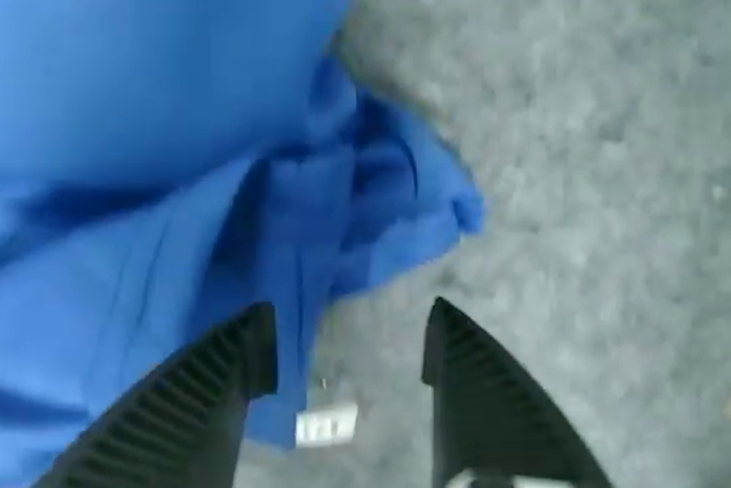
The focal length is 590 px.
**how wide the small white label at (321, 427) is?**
About 13 mm.

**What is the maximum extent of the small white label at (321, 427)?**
About 20 mm.

